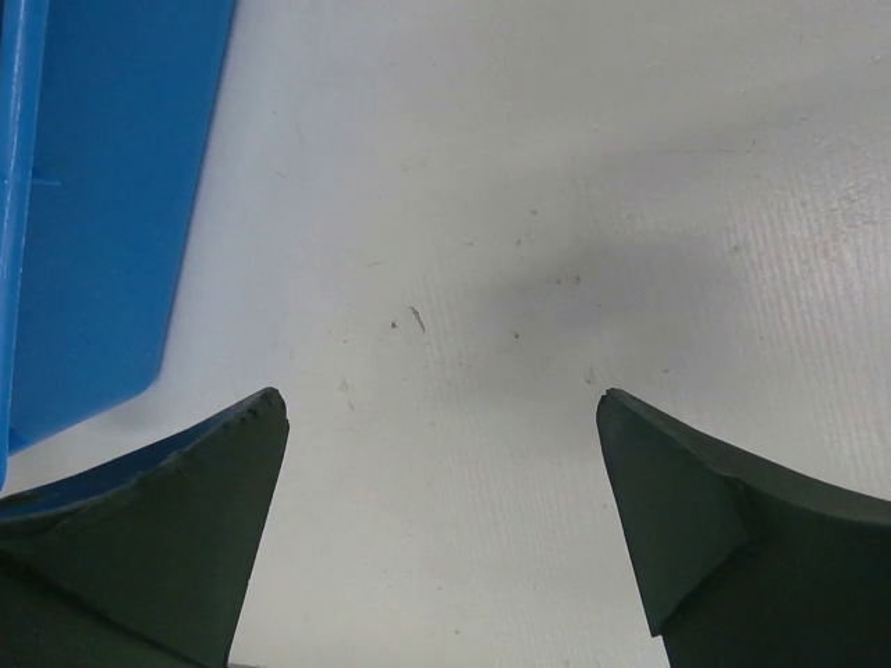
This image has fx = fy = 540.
Should the end effector go left or right so it's aligned with the large container @ 109,80?
a) right
b) left

b

By how much should the gripper move forward to bring its tips level with the large container @ 109,80?
a) 0.370m
b) 0.175m

b

